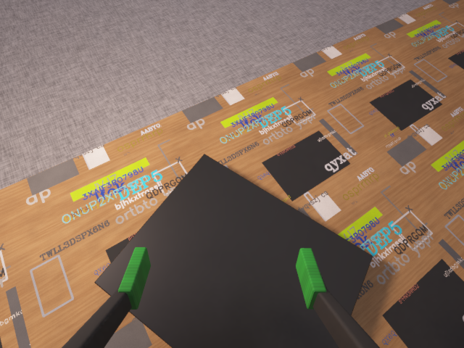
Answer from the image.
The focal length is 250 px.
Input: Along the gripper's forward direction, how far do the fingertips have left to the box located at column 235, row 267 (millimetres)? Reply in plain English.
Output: The gripper's remaining advance to be level with the box located at column 235, row 267 is 44 millimetres.
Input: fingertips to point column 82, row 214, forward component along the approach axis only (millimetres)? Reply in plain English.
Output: The forward distance from the fingertips along the gripper's pointing direction to point column 82, row 214 is 101 millimetres.
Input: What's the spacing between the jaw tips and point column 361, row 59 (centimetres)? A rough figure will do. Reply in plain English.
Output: The separation between the fingertips and point column 361, row 59 measures 41 centimetres.
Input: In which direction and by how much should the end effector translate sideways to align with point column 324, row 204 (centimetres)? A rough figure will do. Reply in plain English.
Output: The left/right displacement of point column 324, row 204 relative to the tool tip is 11 centimetres right.
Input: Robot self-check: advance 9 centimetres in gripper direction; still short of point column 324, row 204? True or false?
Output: True
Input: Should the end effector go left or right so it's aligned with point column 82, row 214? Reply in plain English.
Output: In this image, point column 82, row 214 sits on the gripper's left.
